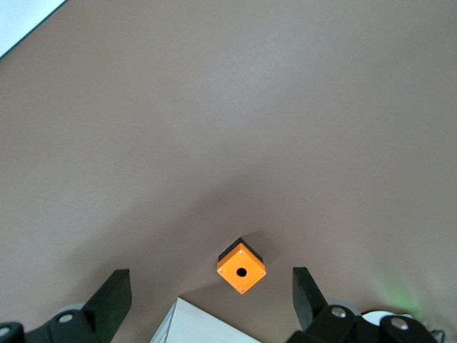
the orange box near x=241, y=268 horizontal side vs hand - right
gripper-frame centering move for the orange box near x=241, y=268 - right 3.9 cm; down 19.1 cm
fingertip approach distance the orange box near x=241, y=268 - 40.2 cm
